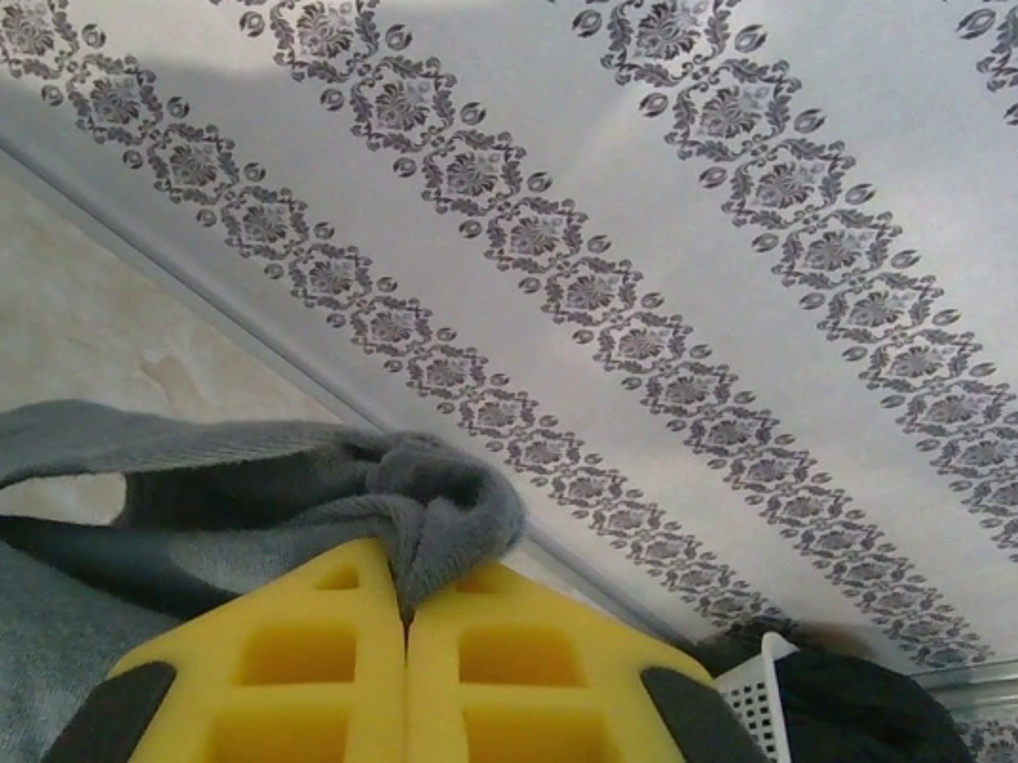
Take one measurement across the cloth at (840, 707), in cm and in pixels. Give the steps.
Physical size ≈ 13.6 cm
Endpoints: (785, 707), (941, 707)
Size in pixels = 941 − 785 = 156 px
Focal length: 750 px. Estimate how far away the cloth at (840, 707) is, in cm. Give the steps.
Depth = focal length × physical size / size in pixels = 750 × 13.6 / 156 = 65.4 cm
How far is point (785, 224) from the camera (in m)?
0.439
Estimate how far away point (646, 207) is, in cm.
44.6
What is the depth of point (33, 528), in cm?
16.4
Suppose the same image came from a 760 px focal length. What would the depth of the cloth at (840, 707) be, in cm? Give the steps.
Depth = focal length × physical size / size in pixels = 760 × 13.6 / 156 = 66.3 cm
